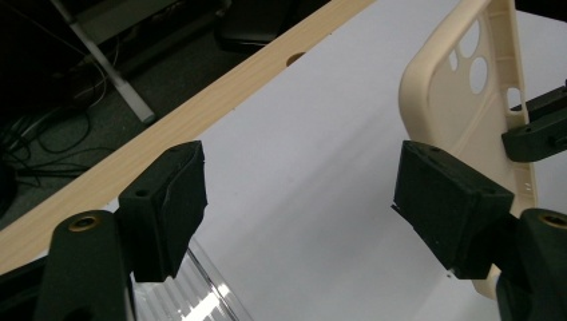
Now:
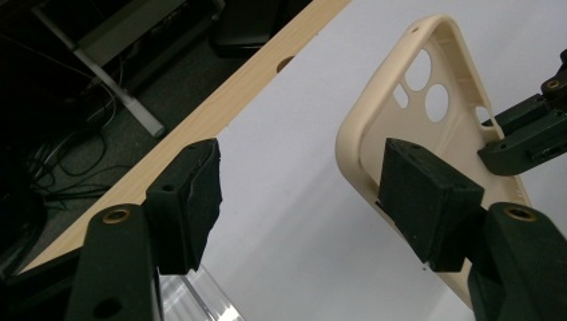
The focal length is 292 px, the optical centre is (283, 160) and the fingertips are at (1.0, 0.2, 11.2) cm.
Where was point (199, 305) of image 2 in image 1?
[200, 273]
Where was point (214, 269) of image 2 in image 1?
[209, 247]
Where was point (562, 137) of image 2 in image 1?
out of view
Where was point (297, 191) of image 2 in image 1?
[300, 178]
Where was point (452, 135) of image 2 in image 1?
[485, 112]
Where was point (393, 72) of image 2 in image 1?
[453, 35]
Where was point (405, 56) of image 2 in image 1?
[463, 22]
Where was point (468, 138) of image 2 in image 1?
[496, 120]
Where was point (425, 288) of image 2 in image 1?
[424, 274]
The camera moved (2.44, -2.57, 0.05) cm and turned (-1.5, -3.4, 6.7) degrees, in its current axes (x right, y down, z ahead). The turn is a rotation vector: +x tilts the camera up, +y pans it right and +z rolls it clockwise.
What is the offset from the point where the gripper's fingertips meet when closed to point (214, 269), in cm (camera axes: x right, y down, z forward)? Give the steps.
Match in image 1: (209, 247)
Lens distortion: small
With the camera's turn undone = (209, 247) rotated by (1.5, 3.4, -6.7) degrees = (238, 245)
Disparity in x = 238 - 214 = 24 px
Pixels from centre = 238 - 283 = -45 px
Depth = (focal length * move right - pixels from centre * move ahead) / disparity = (292 * 2.44 - (-45) * 0.05) / 24 = (712.48 - (-2.25)) / 24 = 714.73 / 24 = 29.8 cm
Right of the camera = (x - centre x) * depth / focal length = (214 - 283) * 29.8 / 292 = -7.0 cm
Down from the camera = (y - centre y) * depth / focal length = (269 - 160) * 29.8 / 292 = 11.1 cm
From the fingertips = (right, down, depth) - fingertips = (-7.0, 11.1, 29.8) - (1.0, 0.2, 11.2) = (-8.0, 10.9, 18.6) cm
Would the fingertips close on that exact spot? no
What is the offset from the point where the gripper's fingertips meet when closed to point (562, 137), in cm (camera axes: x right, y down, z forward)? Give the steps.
Match in image 1: out of view, so can't triangulate
Depth by eye ≈ 12.4 cm
Right of the camera ≈ 12.0 cm
Down from the camera ≈ -1.0 cm
From the fingertips = (right, down, depth) - fingertips = (12.0, -1.0, 12.4) - (1.0, 0.2, 11.2) = (11.0, -1.2, 1.2) cm
Would the fingertips close on that exact spot? no
